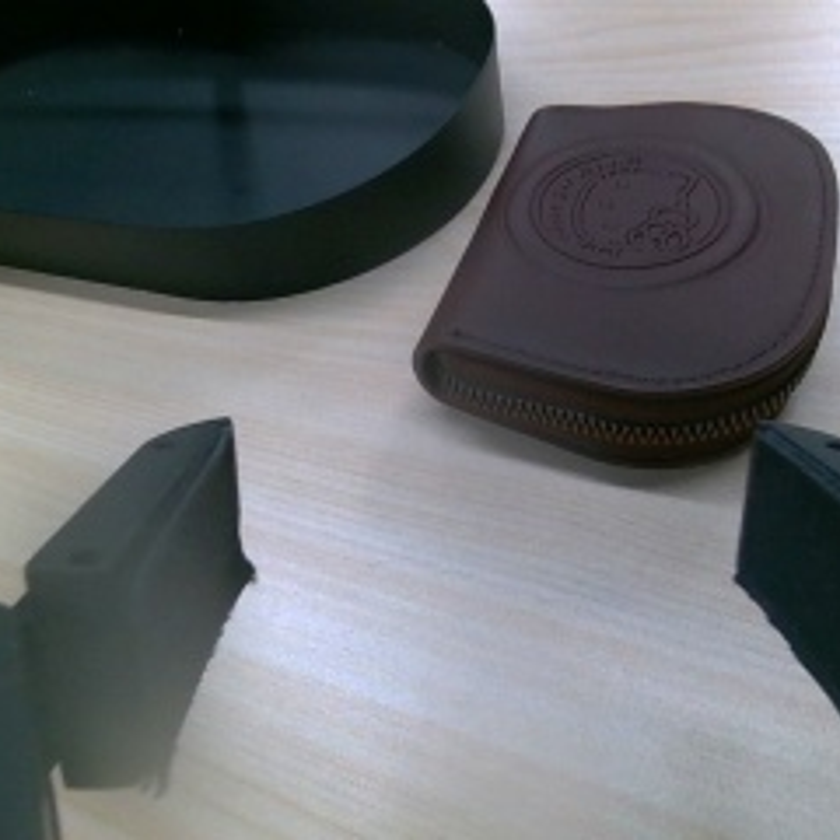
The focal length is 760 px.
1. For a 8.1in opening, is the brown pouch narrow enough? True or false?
true
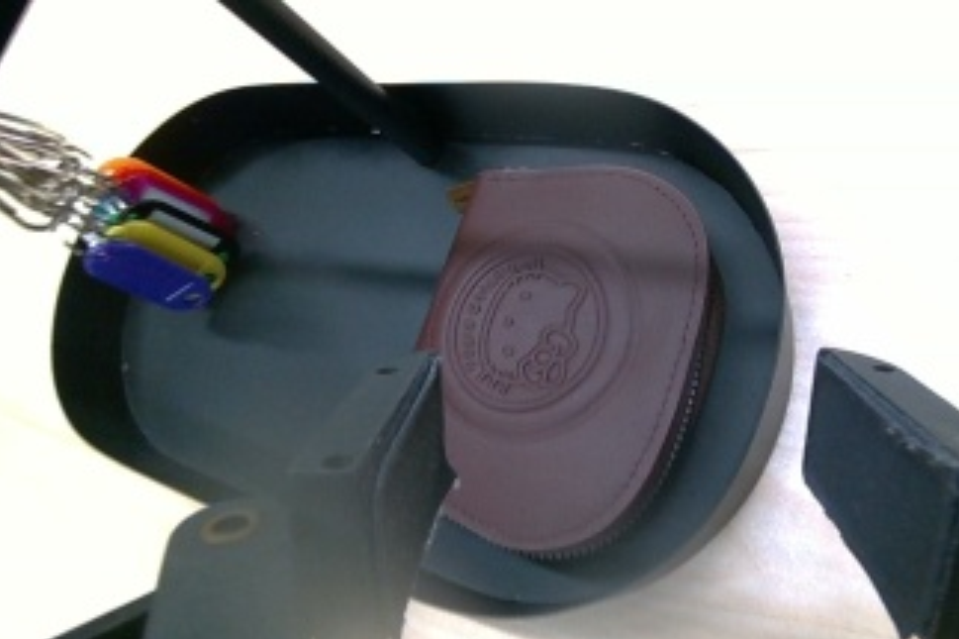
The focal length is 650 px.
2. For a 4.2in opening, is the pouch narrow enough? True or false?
true
